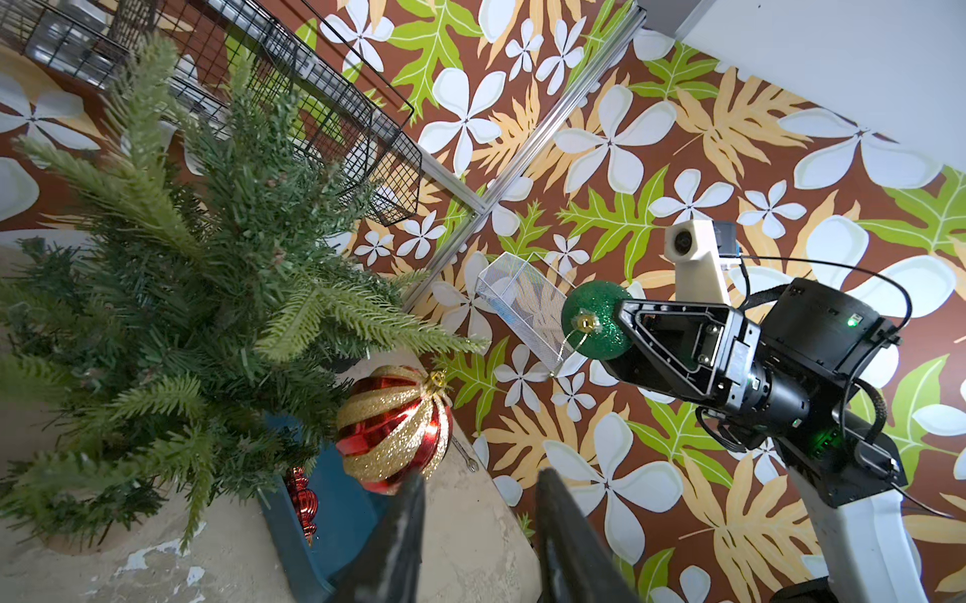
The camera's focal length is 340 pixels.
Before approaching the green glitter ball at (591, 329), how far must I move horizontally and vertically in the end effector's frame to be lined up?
The alignment correction needed for the green glitter ball at (591, 329) in the gripper frame is 8 cm to the right and 4 cm down.

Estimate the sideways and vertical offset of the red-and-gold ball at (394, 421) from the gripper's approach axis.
In the gripper's own frame, pointing the fingers straight at the red-and-gold ball at (394, 421) calls for a shift of 5 cm to the left and 6 cm down.

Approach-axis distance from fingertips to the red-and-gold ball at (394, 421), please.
The fingertips would come level with the red-and-gold ball at (394, 421) after a forward move of 8 cm.

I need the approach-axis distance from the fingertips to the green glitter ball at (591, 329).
Projected onto the approach axis, the distance from the fingertips to the green glitter ball at (591, 329) comes to 14 cm.

